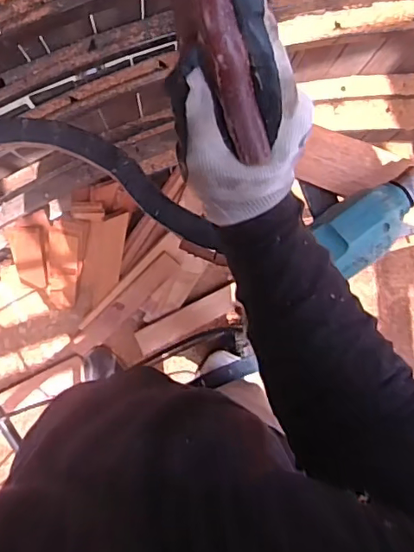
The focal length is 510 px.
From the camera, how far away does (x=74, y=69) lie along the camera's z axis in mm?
713

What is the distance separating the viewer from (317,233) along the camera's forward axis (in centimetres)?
49.7

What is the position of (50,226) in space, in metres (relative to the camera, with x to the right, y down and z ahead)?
(-0.333, -0.111, 1.062)

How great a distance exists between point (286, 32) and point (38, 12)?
1.412 feet

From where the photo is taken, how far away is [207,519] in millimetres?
276

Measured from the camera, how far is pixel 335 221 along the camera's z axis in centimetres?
48.9

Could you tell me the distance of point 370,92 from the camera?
109.2cm

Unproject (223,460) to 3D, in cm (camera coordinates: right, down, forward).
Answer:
(0.6, 9.5, 32.8)

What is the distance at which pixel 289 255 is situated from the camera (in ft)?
1.134

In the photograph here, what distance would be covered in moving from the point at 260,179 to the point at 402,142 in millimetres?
1269

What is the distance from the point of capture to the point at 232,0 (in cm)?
23.8

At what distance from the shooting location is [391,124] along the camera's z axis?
45.14 inches

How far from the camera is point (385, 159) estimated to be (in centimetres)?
56.6

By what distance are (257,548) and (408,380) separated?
188mm

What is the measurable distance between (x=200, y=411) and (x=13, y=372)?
1051 mm

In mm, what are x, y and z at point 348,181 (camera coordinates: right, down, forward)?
(147, -105, 545)

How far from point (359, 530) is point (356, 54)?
0.931 metres
